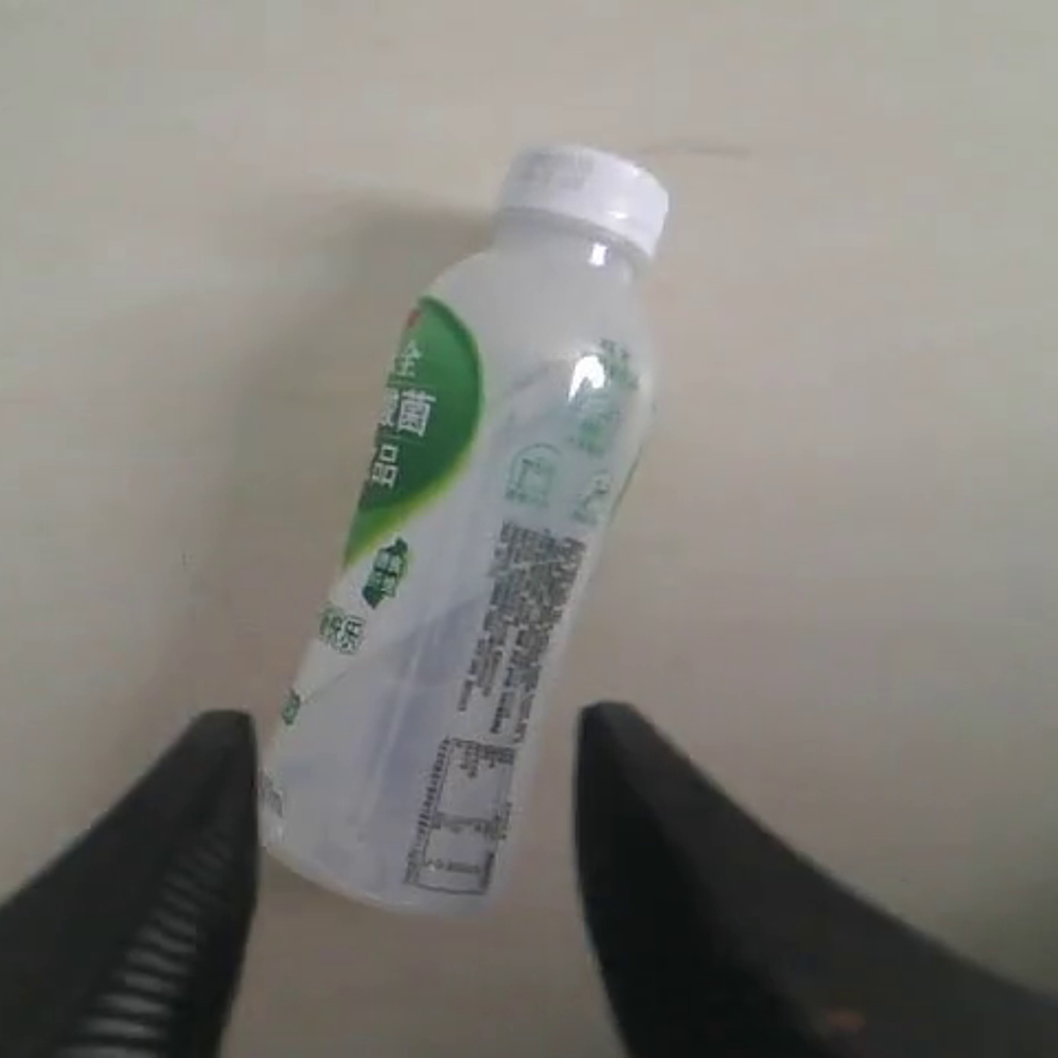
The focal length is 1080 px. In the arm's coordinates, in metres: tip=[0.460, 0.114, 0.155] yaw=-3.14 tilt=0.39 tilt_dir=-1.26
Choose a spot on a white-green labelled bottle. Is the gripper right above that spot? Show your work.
White-green labelled bottle: pixel (474, 549)
Going straight down, the gripper lands at: (468, 649)
Offset right in the picture ≈ 0.001 m
Offset up in the picture ≈ 0.022 m
Picture right, in the arm's axes = (cos(yaw), sin(yaw)) = (cos(-3.14), sin(-3.14)) = (-1.000, -0.002)
Picture up, in the arm's axes = (-sin(yaw), cos(yaw)) = (0.002, -1.000)
Move = offset right × picture right + offset up × picture up = 0.001 × (-1.000, -0.002) + 0.022 × (0.002, -1.000) = (-0.001, -0.022) m
New position = tip + move = (0.460, 0.114) + (-0.001, -0.022) = (0.459, 0.092) m
Distance to move = √((-0.001)² + (-0.022)²) = 0.022 m
Lined up (within 0.02 m)? 0.022 ≥ 0.02, so no
